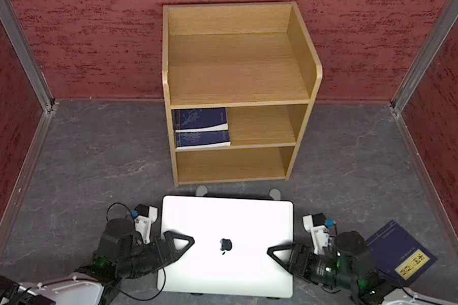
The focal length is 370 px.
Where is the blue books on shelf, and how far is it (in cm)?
(193, 129), 90.4 cm
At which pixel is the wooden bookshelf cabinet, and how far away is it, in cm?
(241, 79), 83.0 cm
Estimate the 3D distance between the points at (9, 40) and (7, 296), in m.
0.79
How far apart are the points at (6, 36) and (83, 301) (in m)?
0.79
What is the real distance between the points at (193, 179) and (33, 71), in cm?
61.8
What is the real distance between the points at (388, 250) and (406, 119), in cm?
52.8
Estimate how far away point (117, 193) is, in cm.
101.3
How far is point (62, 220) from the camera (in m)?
0.96
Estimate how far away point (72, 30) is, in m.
1.06
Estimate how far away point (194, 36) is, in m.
0.93
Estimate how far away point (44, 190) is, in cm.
102.5
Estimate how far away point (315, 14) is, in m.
1.02
